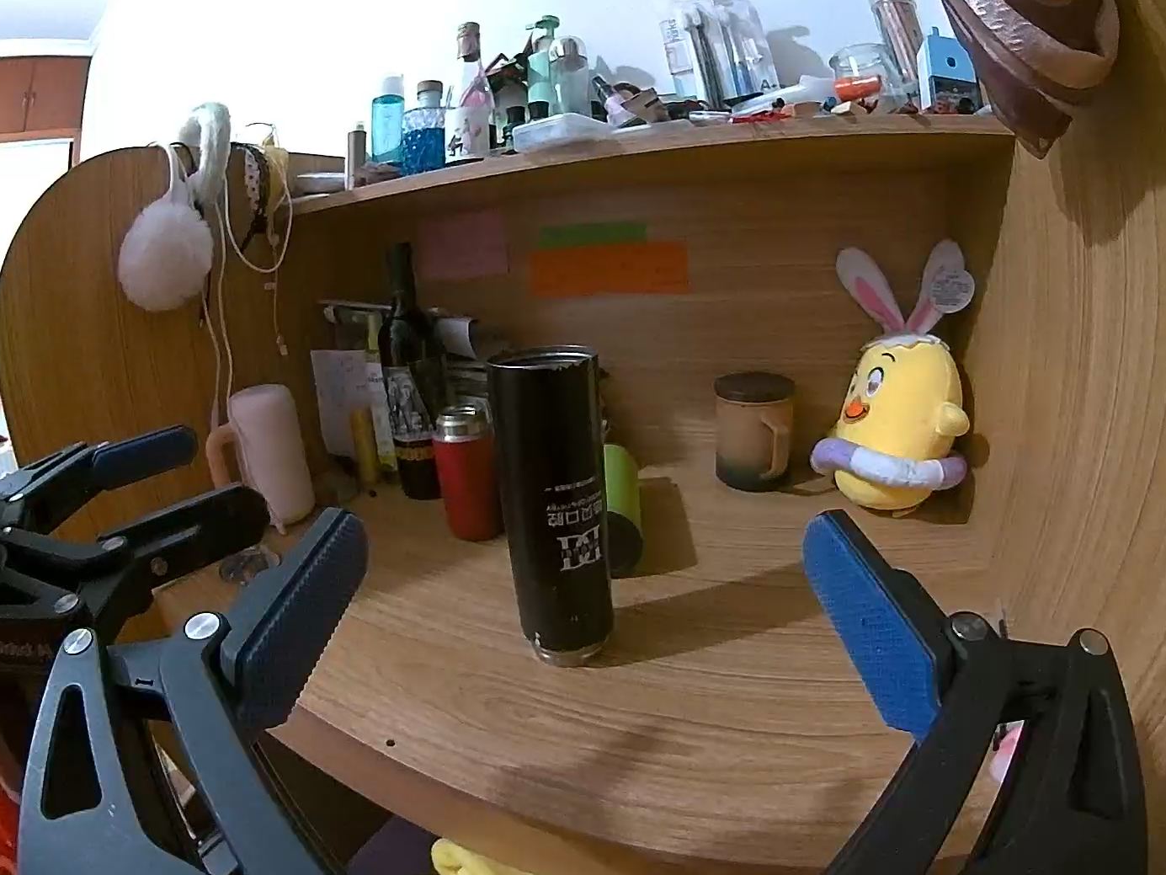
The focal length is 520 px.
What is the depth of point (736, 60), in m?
0.490
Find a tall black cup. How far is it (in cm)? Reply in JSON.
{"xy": [543, 393], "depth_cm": 27.0}
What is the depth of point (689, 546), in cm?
46.0
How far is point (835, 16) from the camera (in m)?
0.475
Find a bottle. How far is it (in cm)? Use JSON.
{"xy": [407, 340], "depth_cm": 55.4}
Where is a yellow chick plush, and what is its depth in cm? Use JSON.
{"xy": [889, 443], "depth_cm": 41.2}
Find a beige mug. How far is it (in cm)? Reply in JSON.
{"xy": [753, 405], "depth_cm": 52.0}
